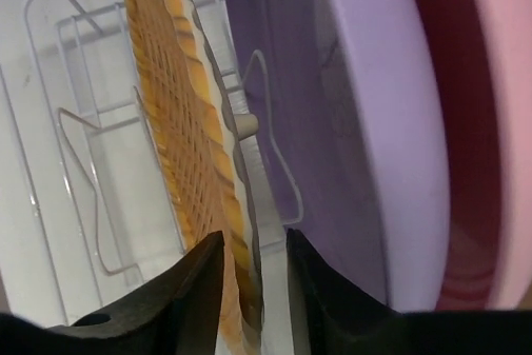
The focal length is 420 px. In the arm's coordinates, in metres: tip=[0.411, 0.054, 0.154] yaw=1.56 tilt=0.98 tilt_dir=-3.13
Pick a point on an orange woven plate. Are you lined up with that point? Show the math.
Orange woven plate: at (165, 1)
Spot straight below the gripper: (255, 240)
Offset right in the image ≈ -0.018 m
Offset up in the image ≈ 0.060 m
Image right, in the arm's axes = (cos(yaw), sin(yaw)) = (cos(1.56), sin(1.56)) = (0.011, 1.000)
Image up, in the arm's axes = (-sin(yaw), cos(yaw)) = (-1.000, 0.011)
Move = offset right × image right + offset up × image up = -0.018 × (0.011, 1.000) + 0.060 × (-1.000, 0.011) = (-0.060, -0.017) m
Goal = tip + move = (0.411, 0.054) + (-0.060, -0.017) = (0.351, 0.037) m
Distance to move = √((-0.060)² + (-0.017)²) = 0.062 m
Lined up (within 0.02 m)? 0.062 ≥ 0.02, so no
